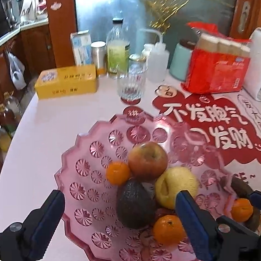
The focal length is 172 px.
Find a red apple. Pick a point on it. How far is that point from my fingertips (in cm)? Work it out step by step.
Where the fingertips would meet: at (117, 192), depth ≈ 13.1 cm
Red apple: at (148, 161), depth ≈ 26.8 cm
Forward = object depth - fingertip depth = 26.8 - 13.1 = 13.7 cm
Right of the fingertips ≈ 4.7 cm
Down from the fingertips ≈ -1.4 cm
Total distance = sqrt(forward^2 + right^2 + down^2) = sqrt(13.7^2 + 4.7^2 + (-1.4)^2) = 14.6 cm
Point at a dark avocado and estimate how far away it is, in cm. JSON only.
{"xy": [135, 204], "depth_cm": 22.8}
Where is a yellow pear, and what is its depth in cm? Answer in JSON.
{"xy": [175, 186], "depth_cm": 23.1}
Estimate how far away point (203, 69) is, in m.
0.423
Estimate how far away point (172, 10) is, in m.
0.433
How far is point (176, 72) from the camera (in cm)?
53.1
